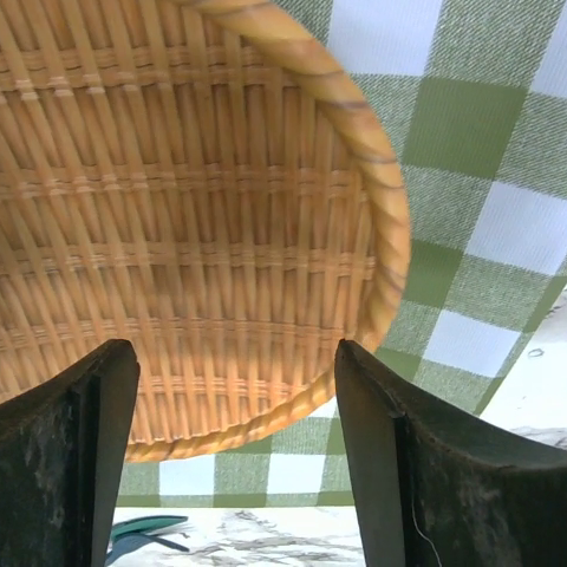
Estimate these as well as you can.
which closer to hand, the green-and-white checked cloth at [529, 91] or the round wicker plate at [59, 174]: the round wicker plate
